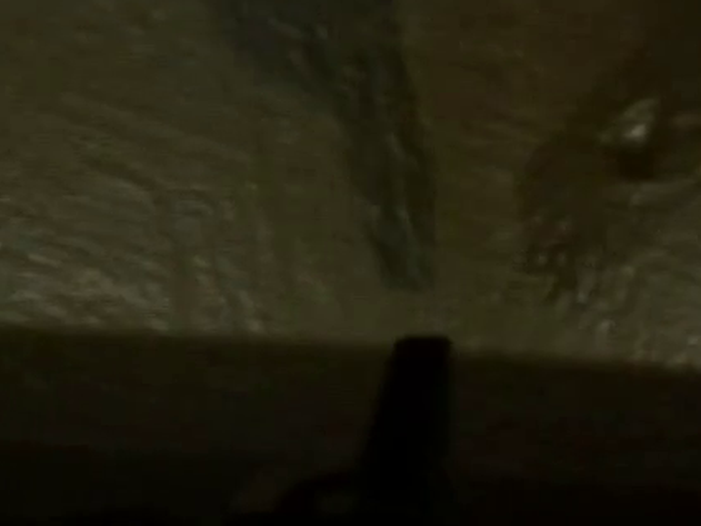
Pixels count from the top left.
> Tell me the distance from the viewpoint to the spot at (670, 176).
0.151 meters
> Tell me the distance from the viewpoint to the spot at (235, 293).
0.173 meters
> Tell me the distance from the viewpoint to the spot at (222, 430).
0.185 meters
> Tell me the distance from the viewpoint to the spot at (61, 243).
0.175 meters
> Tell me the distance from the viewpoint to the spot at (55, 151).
0.168 meters
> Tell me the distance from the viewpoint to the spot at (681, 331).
0.161 meters
